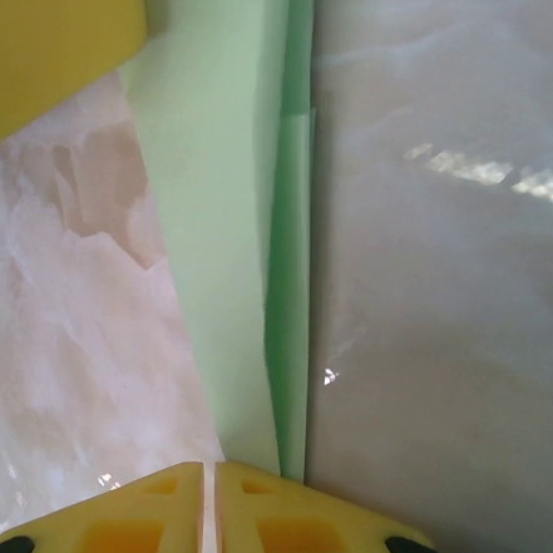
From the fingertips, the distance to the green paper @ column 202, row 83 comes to 7 centimetres.
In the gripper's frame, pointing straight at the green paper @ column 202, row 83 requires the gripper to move up.
